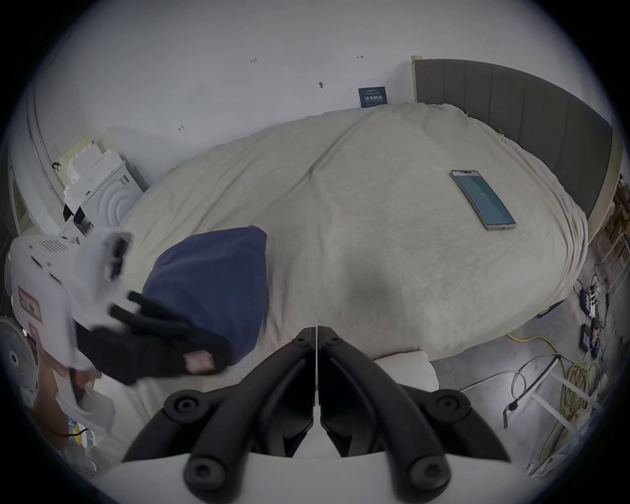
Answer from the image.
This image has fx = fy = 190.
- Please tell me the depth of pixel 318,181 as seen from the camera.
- 14.2 in.
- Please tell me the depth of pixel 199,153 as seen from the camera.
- 41.6 in.
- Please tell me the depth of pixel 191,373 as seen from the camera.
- 4.1 in.
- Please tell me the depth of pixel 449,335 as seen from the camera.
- 7.1 in.
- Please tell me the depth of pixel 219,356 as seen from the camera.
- 4.8 in.
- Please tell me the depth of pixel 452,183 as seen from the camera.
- 11.2 in.
